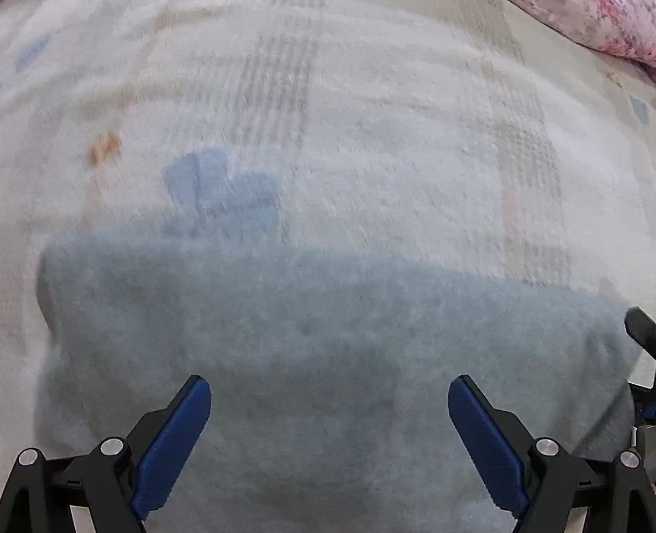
**Question:** Tell me the distance between the camera and pixel (261, 272). Use cm.
**Answer:** Somewhere near 17.1 cm.

**Question:** Say the depth of pixel (487, 445). Use cm.
**Answer:** Estimated at 8.0 cm.

**Question:** Give me the range from the camera to pixel (161, 123). Use cm.
**Answer:** I'd estimate 22.1 cm.

